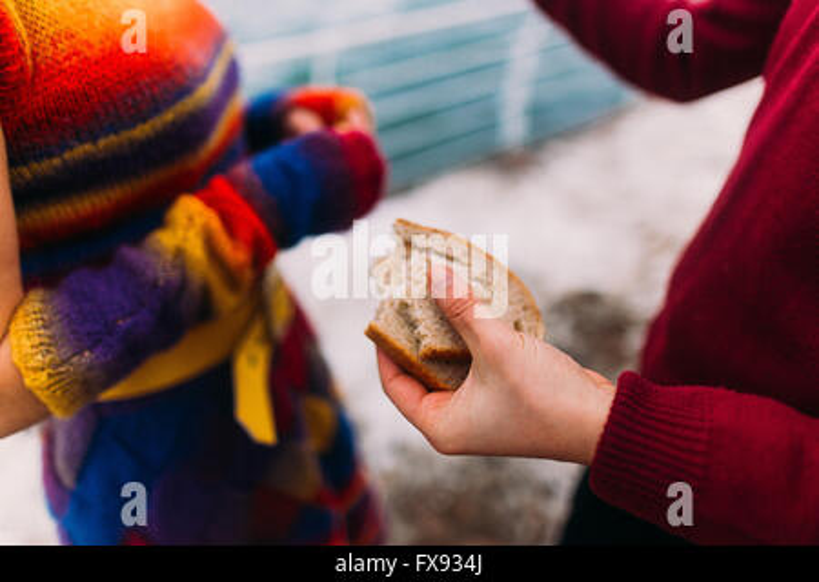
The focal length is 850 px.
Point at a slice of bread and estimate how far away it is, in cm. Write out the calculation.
Position in the image: (424, 317)
Opposite edges: (366, 330), (517, 279)
Span in pixels = √((517 - 366)² + (330 - 279)²) = 159 px
Physical span ≈ 8.8 cm
Distance = focal length · physical span / span in pixels = 850 · 8.8 / 159 = 47.0 cm
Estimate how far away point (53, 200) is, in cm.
43.5
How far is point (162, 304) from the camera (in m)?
0.459
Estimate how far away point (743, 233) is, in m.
0.454
